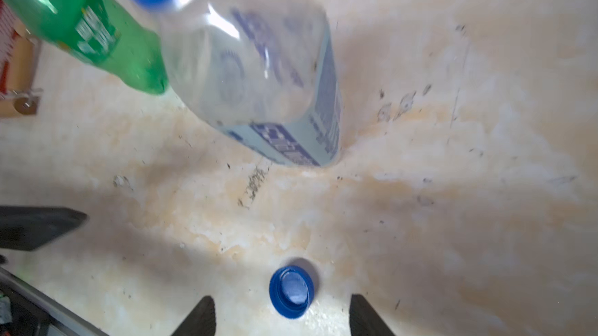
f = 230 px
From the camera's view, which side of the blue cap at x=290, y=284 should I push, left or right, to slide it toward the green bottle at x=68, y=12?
right

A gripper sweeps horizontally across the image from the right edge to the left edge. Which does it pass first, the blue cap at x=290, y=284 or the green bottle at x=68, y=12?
the blue cap

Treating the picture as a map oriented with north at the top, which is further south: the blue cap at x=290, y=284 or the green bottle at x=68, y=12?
the blue cap

